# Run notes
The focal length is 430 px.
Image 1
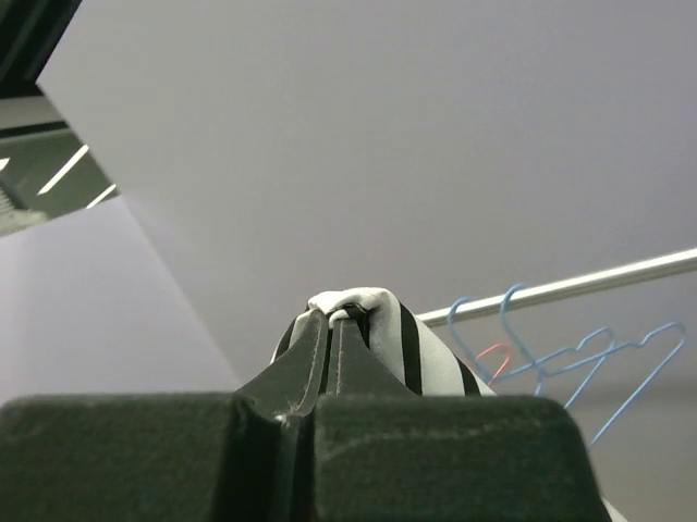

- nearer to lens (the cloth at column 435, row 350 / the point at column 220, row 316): the cloth at column 435, row 350
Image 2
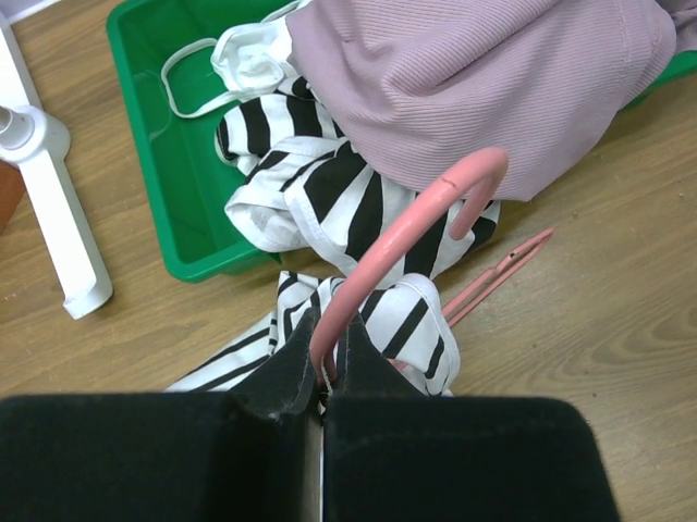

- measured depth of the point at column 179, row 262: 28.1 cm
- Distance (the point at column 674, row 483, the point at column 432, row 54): 28.6 cm
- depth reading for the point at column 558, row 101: 19.6 cm
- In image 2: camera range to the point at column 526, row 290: 29.8 cm
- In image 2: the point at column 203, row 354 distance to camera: 32.9 cm
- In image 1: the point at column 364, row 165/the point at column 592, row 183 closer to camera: the point at column 592, row 183
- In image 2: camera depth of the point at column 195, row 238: 31.4 cm
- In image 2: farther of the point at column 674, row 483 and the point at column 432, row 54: the point at column 674, row 483
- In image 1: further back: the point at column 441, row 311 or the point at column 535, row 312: the point at column 535, row 312
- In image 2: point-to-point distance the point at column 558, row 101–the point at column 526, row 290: 14.0 cm
